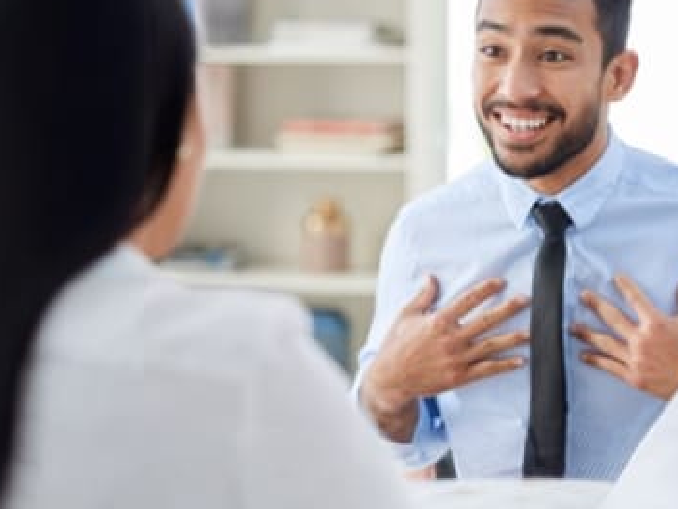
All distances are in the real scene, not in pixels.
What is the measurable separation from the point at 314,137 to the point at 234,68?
1.27 feet

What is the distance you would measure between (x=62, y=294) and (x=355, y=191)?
153 inches

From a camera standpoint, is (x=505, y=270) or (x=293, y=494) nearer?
(x=293, y=494)

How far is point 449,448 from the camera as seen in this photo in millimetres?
2008

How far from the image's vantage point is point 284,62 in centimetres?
459

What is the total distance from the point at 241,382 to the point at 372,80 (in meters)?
3.89

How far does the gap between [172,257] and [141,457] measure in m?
3.99

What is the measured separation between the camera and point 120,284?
79 cm

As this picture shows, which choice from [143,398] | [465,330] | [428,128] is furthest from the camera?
[428,128]

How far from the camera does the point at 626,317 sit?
1.89 metres

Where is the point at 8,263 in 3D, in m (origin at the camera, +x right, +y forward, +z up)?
(-0.14, 0.75, 0.00)

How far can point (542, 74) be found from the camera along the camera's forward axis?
6.43 feet

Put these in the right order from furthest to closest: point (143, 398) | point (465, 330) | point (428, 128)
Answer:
point (428, 128) → point (465, 330) → point (143, 398)

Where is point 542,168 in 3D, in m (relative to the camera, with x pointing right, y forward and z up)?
(0.24, 1.98, 0.10)

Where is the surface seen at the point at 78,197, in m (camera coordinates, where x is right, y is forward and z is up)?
(-0.12, 0.76, 0.03)

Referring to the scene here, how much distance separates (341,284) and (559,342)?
2.53 metres

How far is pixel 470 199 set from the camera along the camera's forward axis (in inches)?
82.8

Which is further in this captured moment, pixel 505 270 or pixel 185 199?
pixel 505 270

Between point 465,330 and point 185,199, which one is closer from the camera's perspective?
point 185,199

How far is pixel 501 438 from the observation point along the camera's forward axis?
1968 mm

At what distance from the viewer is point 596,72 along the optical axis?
6.53 feet

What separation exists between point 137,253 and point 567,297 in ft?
3.90

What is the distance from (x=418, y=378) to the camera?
178 centimetres
